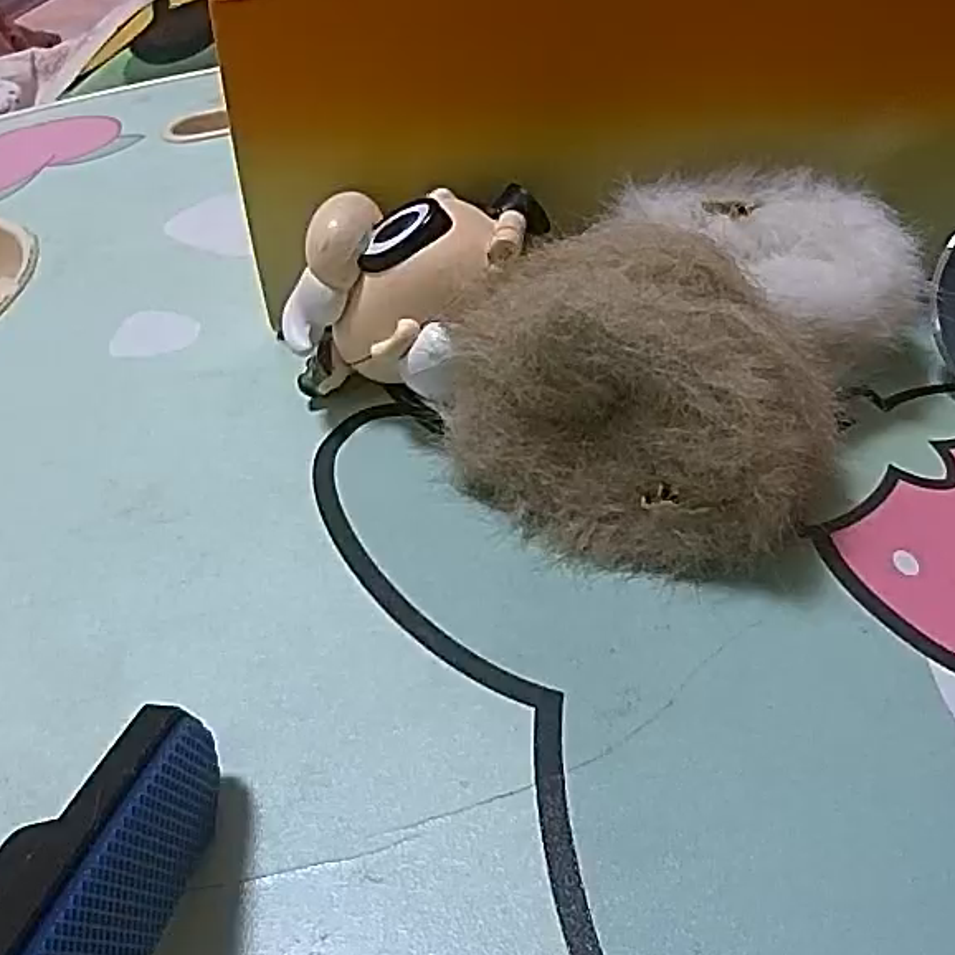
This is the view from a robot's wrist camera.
**Question:** Relative to where the brown fur ball located at (648, 420) is in the frame, is the orange box located at (764, 114) up or down?
[A] up [B] down
**Answer:** A

**Question:** Does the white fur ball located at (780, 230) need to move down or up in the image so that it reaches the brown fur ball located at (648, 420)?
[A] up [B] down
**Answer:** B

**Question:** Is the 4 in finger gap wide enough to fit the brown fur ball located at (648, 420)?
[A] Yes [B] No
**Answer:** A

**Question:** Which way does the orange box located at (764, 114) need to move, left or right, to be horizontally centred in the photo?
[A] right [B] left
**Answer:** B

